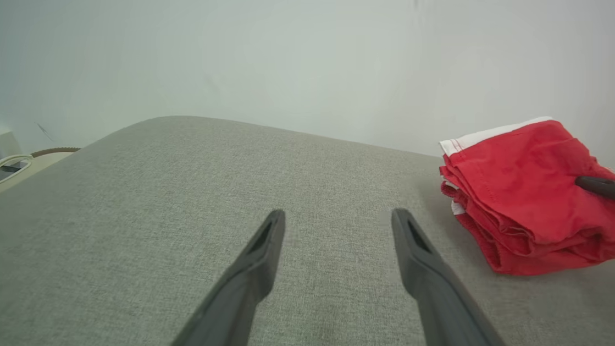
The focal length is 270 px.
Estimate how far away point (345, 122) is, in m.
0.574
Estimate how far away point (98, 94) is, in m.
0.553
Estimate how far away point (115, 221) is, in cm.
20.6
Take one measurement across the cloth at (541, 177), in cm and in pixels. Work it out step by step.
True size: about 13.9 cm
Opposite edges: (528, 121), (563, 268)
Size in the image = sqrt((563 - 528)^2 + (268 - 121)^2) = 151 px
